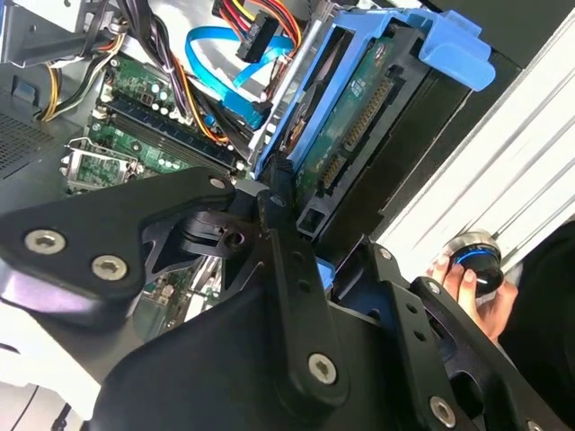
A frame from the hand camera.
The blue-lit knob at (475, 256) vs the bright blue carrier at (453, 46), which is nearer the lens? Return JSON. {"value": "bright blue carrier"}
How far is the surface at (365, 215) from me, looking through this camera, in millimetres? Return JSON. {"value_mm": 124}
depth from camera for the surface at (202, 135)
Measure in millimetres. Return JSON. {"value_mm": 355}
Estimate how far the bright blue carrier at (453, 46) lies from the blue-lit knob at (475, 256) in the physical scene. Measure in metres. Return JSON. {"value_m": 0.393}
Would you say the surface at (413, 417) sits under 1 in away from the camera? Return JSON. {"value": false}
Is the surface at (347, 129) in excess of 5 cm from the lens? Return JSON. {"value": true}
